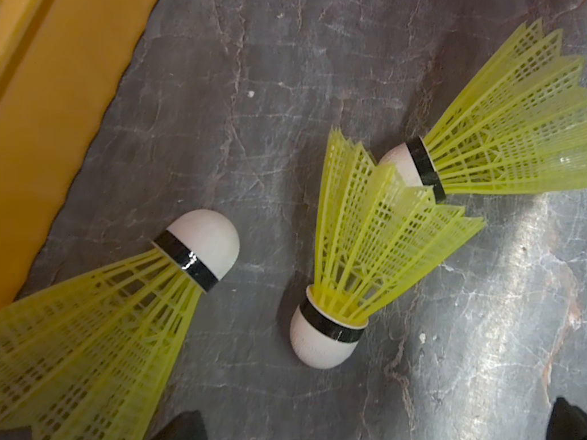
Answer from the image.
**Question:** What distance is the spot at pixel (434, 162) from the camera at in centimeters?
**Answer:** 13.7

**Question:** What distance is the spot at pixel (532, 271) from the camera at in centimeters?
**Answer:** 15.3

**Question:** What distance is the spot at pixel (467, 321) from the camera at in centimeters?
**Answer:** 15.4

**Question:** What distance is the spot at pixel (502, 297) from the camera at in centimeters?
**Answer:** 15.3

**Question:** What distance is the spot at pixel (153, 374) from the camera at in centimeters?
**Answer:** 13.7

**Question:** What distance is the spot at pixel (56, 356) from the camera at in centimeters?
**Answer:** 12.4

